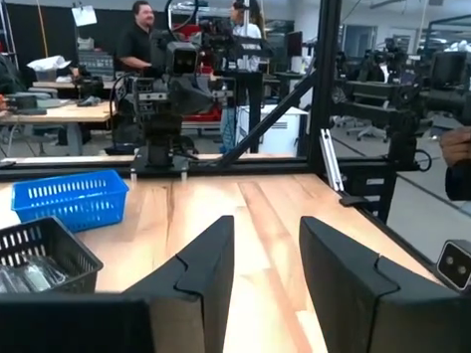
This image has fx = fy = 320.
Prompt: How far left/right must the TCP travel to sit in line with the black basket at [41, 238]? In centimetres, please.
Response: My estimate is 26.0 centimeters to the left.

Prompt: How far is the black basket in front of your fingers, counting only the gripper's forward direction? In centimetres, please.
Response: Still 25.3 centimeters.

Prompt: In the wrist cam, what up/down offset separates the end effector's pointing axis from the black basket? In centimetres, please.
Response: Target offset 15.3 centimeters down.

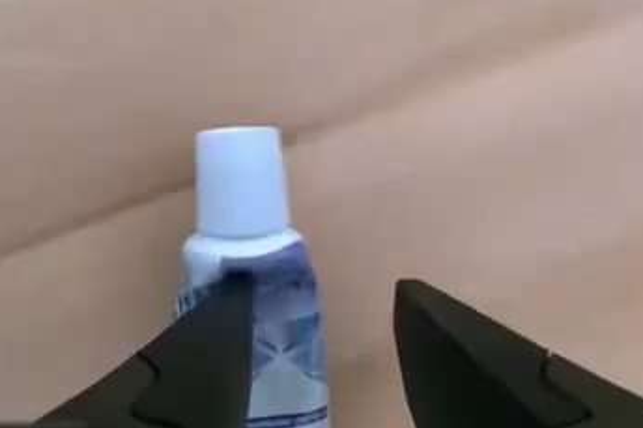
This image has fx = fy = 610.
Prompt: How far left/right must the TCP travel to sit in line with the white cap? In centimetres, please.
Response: My estimate is 1.6 centimeters to the left.

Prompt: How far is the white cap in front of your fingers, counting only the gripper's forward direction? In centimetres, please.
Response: Still 1.2 centimeters.

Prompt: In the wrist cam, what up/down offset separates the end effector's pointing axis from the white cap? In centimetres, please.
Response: Target offset 2.6 centimeters up.

